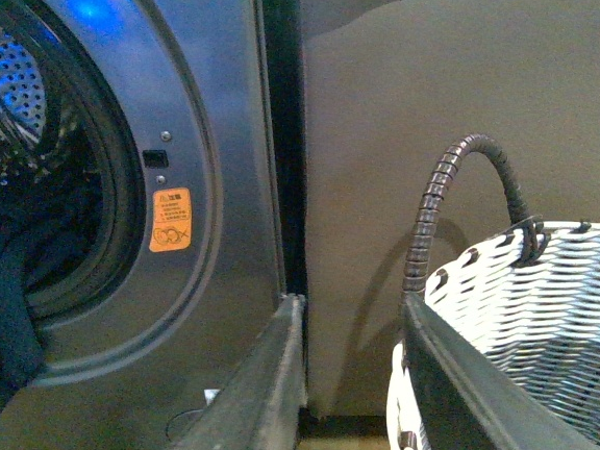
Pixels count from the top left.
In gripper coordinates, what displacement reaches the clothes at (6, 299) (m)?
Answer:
Left 0.302 m; down 0.206 m; forward 0.226 m
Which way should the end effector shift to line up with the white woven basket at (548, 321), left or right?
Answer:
Right
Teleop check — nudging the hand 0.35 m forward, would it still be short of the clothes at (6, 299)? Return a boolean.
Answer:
False
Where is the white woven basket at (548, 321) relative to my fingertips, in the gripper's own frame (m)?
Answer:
Right 0.197 m; down 0.189 m; forward 0.182 m
